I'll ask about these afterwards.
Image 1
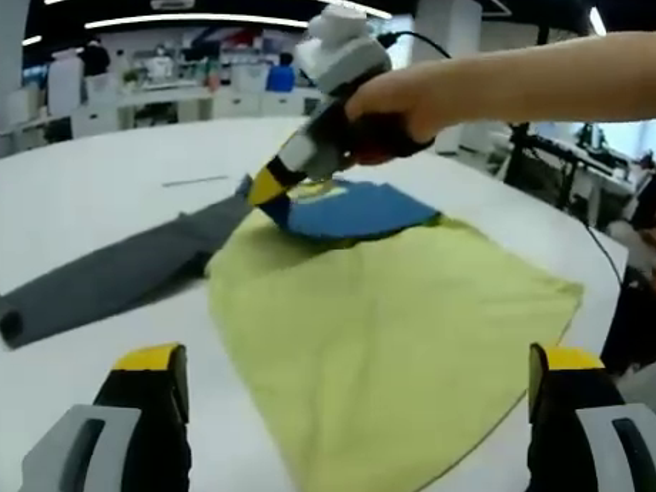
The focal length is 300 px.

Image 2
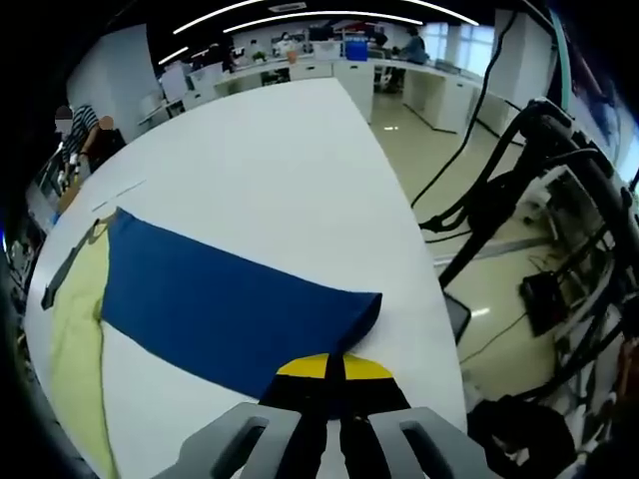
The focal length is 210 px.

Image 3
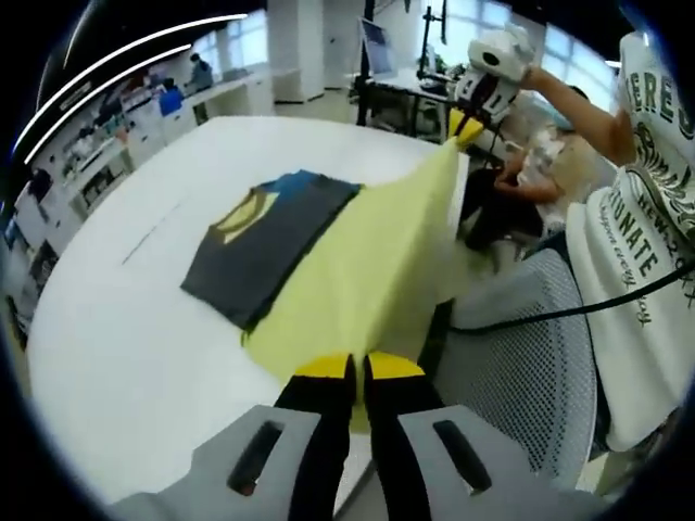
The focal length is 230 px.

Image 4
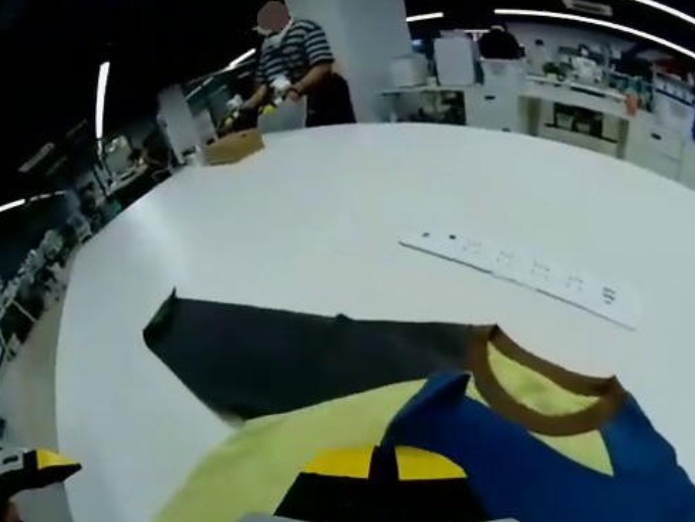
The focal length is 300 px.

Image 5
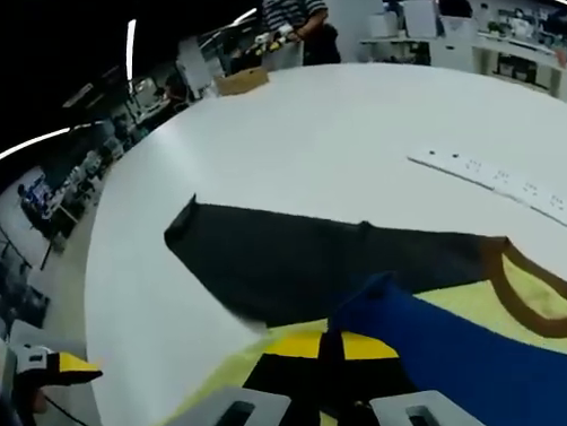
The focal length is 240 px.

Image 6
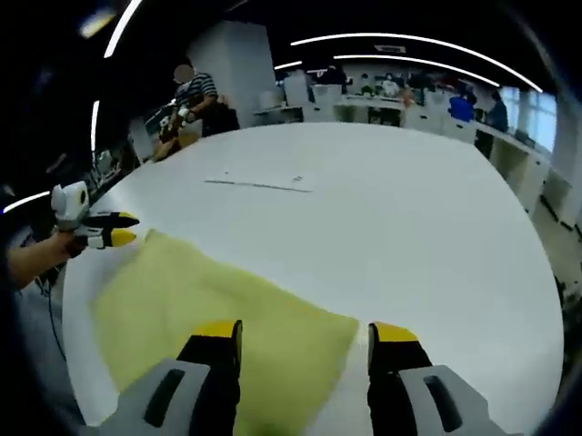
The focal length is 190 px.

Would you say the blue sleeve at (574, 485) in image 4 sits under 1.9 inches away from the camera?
no
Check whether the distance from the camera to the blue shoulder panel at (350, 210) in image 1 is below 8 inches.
no
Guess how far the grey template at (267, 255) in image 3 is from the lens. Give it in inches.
12.7 inches
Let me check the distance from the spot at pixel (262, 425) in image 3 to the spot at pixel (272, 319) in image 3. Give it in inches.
8.8 inches
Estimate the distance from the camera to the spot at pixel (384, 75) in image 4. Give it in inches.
95.0 inches
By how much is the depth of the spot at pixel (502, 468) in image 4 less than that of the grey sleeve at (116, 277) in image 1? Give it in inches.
5.1 inches
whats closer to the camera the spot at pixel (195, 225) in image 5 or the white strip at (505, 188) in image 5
the white strip at (505, 188) in image 5
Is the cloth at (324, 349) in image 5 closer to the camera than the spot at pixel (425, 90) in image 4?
yes
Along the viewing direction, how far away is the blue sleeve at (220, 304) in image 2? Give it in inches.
5.2 inches
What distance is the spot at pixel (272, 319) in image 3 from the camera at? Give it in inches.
10.2 inches
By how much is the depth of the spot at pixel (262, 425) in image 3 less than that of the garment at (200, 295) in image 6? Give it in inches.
4.6 inches
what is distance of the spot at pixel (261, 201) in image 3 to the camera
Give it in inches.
15.9 inches
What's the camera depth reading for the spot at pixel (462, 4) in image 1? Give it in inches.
113.0 inches
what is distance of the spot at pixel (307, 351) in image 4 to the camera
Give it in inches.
10.4 inches
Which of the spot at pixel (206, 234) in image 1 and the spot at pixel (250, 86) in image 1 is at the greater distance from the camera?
the spot at pixel (250, 86) in image 1
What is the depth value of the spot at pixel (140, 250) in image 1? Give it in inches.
11.9 inches
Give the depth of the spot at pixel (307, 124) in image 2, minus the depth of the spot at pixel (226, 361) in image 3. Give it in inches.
3.8 inches
